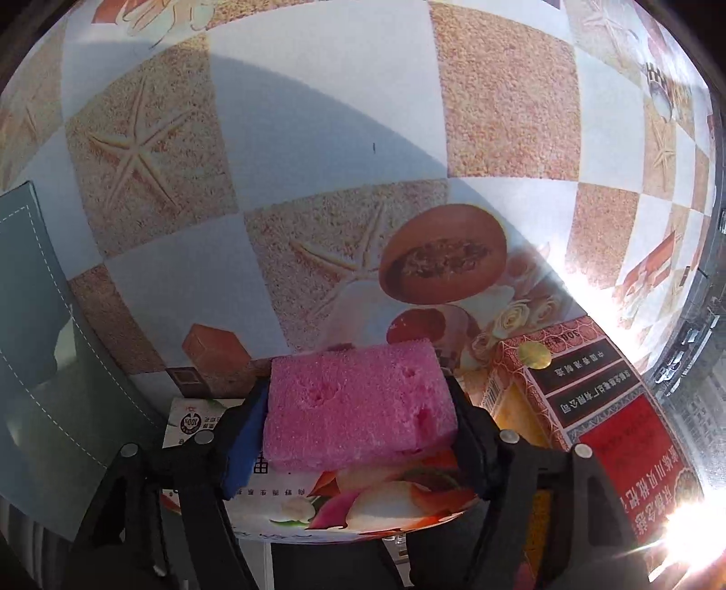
what's the real distance the point at (232, 354) to the point at (291, 117)
[mm]
95 mm

I need to know: is the point at (254, 231) over 60 mm from the camera?
yes

What's the camera depth reading for the point at (355, 233), in mm?
88 mm

quick q: the point at (295, 241) farther from cam than the point at (232, 354)?
no

